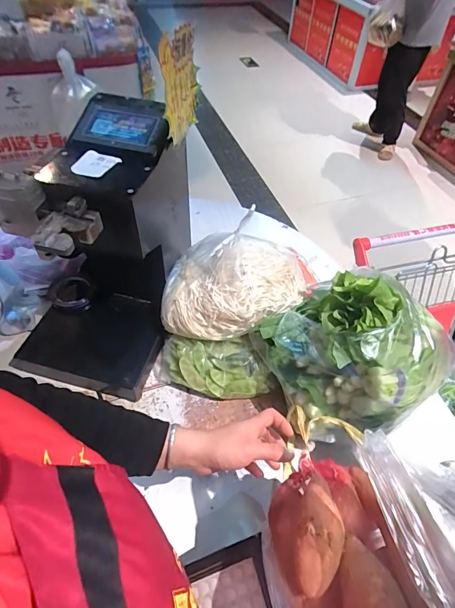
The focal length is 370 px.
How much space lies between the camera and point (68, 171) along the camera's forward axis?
536 millimetres

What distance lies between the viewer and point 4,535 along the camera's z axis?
210 millimetres

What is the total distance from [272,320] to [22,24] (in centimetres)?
261.5

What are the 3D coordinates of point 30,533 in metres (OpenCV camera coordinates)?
(-0.115, 0.133, 0.221)

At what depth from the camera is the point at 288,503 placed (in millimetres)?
445

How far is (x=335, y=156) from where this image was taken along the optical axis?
253.3cm

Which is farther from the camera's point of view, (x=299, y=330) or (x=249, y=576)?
(x=299, y=330)

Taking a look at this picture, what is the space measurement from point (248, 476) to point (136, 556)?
392mm

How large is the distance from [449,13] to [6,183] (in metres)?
2.384

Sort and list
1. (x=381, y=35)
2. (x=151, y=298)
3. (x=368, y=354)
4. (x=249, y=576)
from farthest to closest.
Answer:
(x=381, y=35) > (x=151, y=298) > (x=368, y=354) > (x=249, y=576)

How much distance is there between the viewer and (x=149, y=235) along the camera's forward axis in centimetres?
71.7

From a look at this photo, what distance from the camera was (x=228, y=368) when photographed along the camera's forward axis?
72.5cm

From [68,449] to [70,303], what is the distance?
1.780 feet

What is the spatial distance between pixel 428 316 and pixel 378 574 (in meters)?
0.412

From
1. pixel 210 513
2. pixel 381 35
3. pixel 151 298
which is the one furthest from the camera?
pixel 381 35

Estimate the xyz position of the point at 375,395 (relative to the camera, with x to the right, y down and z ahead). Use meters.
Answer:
(0.224, 0.138, 0.563)

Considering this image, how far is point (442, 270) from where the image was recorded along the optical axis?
96.1 centimetres

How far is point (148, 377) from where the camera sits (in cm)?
75.0

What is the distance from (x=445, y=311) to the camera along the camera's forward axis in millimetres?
1042

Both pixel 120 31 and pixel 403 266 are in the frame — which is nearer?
pixel 403 266

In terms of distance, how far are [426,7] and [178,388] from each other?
2215mm

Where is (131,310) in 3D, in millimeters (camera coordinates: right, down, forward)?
(-207, 13, 794)

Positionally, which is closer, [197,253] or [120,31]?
[197,253]
